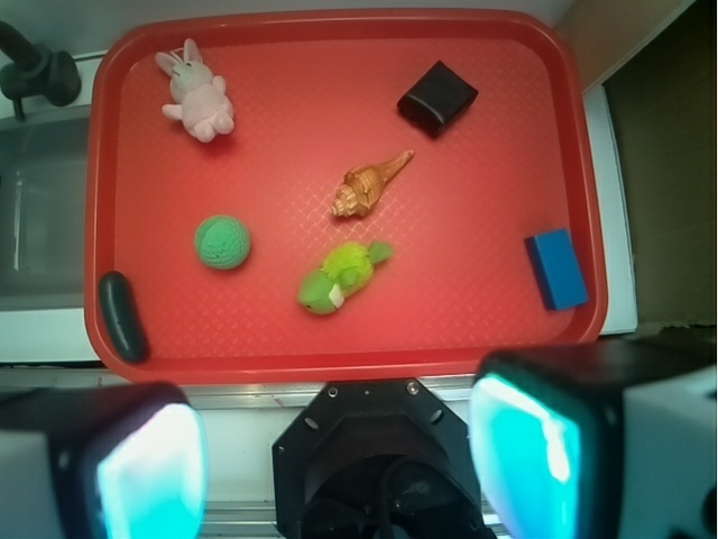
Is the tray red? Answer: Yes, the tray is red.
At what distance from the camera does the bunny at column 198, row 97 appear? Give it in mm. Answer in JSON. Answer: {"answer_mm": 273}
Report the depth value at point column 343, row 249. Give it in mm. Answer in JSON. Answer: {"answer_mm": 263}
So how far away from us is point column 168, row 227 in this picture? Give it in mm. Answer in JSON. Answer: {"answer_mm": 294}
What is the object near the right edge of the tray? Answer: It is a blue rectangular block.
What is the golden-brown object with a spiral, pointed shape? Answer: A seashell.
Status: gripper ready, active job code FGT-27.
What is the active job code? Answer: FGT-27
